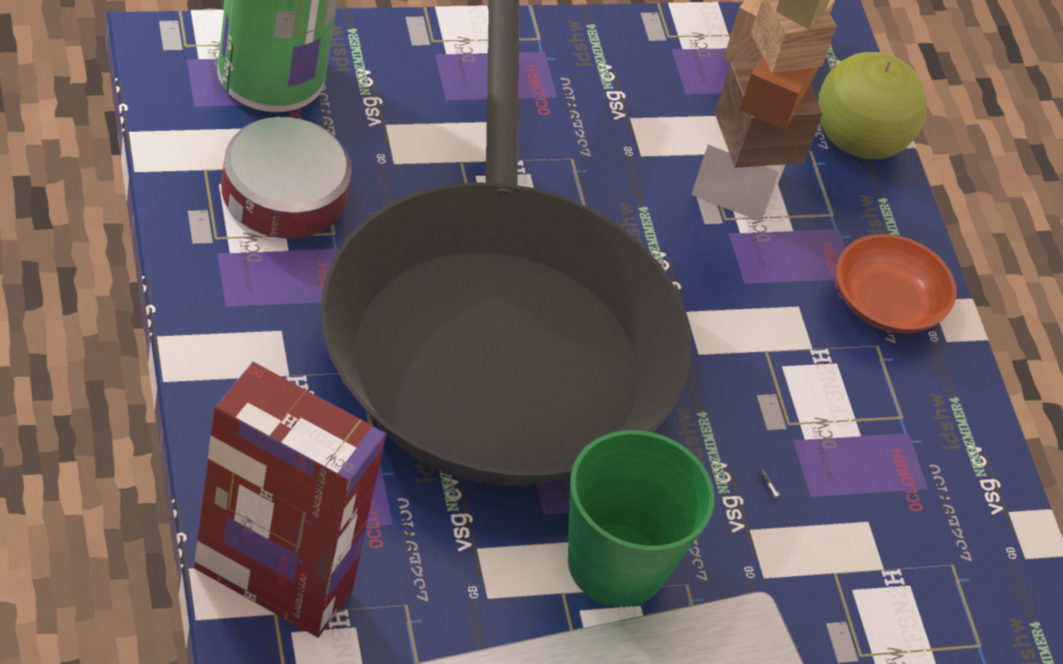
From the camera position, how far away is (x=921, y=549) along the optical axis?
1685 mm

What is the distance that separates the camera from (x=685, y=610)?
1610 millimetres

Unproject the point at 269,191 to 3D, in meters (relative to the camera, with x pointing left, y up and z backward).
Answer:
(0.172, 0.093, -1.734)

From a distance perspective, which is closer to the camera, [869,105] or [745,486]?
[745,486]

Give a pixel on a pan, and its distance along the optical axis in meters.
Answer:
(502, 314), 1.743 meters

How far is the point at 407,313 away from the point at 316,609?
0.258 metres

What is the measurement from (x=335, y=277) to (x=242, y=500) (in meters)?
0.228

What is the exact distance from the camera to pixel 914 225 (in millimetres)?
1864

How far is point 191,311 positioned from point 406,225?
0.153 m

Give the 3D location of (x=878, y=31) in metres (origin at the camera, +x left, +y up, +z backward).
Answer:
(-0.417, 0.361, -3.175)

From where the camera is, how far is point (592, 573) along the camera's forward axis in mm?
1593

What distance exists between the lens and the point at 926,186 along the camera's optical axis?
189.0 centimetres

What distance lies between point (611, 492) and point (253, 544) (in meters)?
0.234

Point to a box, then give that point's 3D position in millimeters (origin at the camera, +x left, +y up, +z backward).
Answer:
[286,498], at (138, -94, -1484)

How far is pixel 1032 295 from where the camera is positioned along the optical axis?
2.946 metres

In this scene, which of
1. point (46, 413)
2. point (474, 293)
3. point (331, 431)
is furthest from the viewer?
point (46, 413)

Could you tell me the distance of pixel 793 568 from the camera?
1.658 meters

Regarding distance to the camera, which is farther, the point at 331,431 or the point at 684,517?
the point at 684,517

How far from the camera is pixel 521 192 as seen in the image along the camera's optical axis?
1761mm
